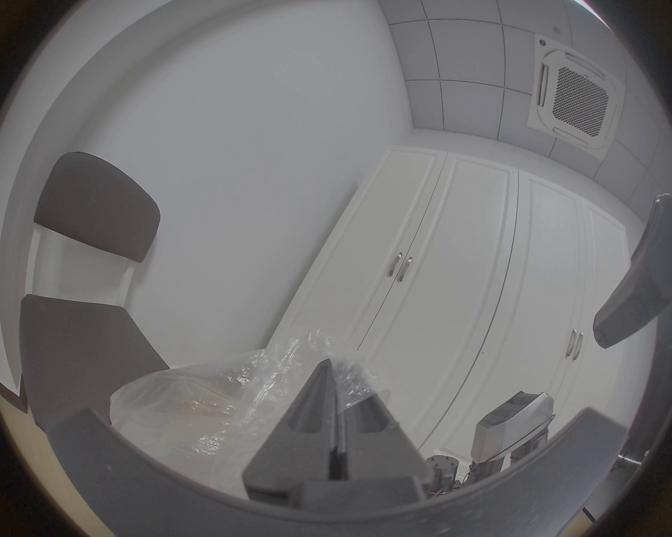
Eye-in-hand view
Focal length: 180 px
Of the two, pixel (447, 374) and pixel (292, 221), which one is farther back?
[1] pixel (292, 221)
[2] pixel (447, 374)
1
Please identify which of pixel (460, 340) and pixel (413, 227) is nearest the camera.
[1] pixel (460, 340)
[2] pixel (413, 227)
1
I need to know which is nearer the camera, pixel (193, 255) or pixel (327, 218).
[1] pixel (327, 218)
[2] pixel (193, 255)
2
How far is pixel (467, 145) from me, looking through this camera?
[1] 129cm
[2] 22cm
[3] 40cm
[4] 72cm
1
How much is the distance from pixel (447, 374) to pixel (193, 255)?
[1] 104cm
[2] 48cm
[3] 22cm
1
